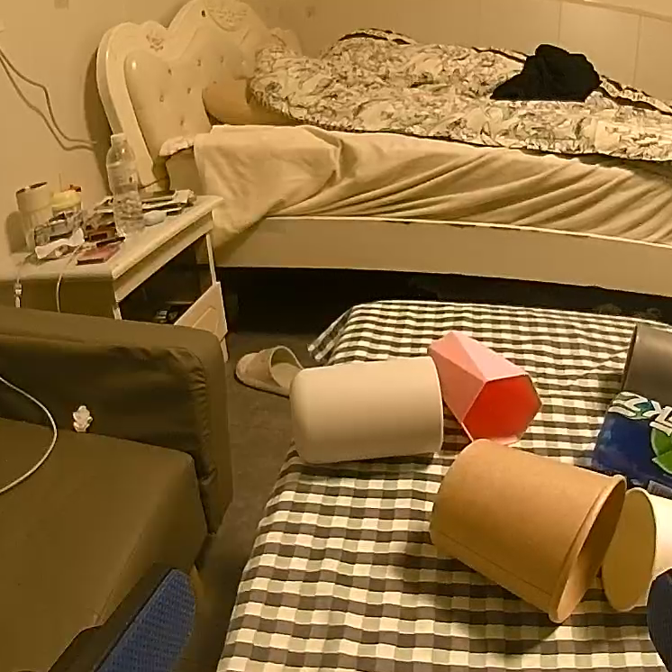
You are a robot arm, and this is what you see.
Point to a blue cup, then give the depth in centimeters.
No blue cup in view.
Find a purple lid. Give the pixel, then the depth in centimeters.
Not in the image.
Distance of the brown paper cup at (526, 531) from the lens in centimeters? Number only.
27.2
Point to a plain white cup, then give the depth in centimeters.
(368, 410), 37.0 centimetres
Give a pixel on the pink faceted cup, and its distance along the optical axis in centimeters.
(485, 387), 39.0 centimetres
